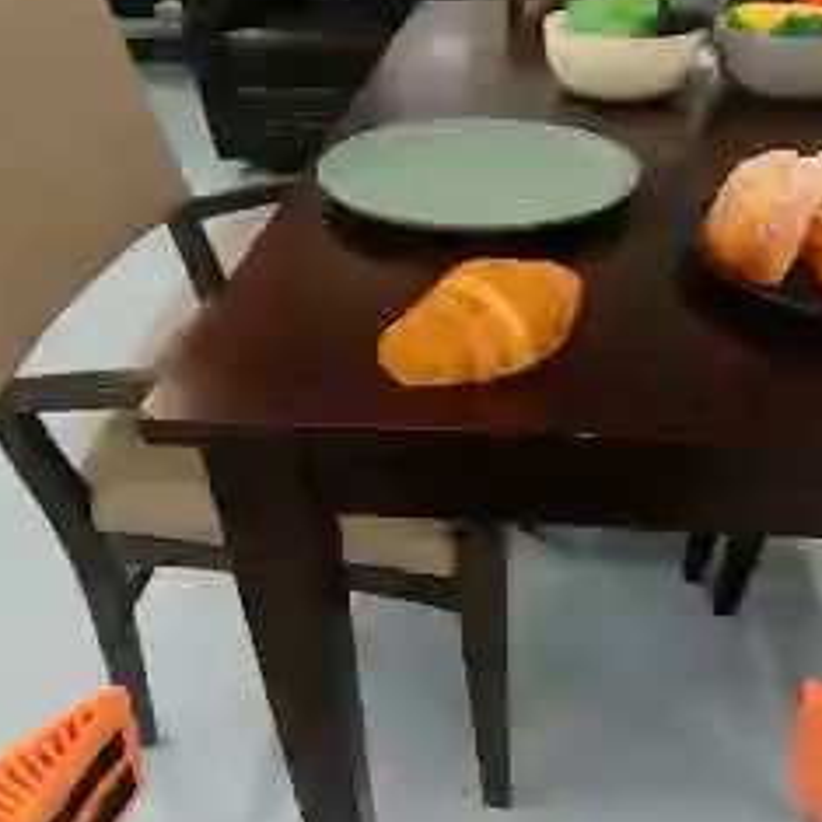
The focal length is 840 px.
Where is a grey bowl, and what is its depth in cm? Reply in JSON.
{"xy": [795, 71], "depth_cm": 82.6}
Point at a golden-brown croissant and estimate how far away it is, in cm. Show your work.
Pixel: (480, 320)
Edges: (393, 323), (575, 323)
Apparent size = 575 - 393 = 182 px
Actual size ≈ 10.4 cm
Depth = focal length · actual size / apparent size = 840 · 10.4 / 182 = 48.0 cm
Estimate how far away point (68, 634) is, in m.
1.290
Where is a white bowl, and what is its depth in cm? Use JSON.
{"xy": [620, 71], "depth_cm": 83.3}
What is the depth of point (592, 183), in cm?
66.1
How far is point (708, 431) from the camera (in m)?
0.422
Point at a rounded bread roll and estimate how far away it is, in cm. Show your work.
Pixel: (767, 218)
Edges: (721, 186), (806, 234)
Apparent size = √((806 - 721)² + (234 - 186)²) = 98 px
Actual size ≈ 6.2 cm
Depth = focal length · actual size / apparent size = 840 · 6.2 / 98 = 53.1 cm
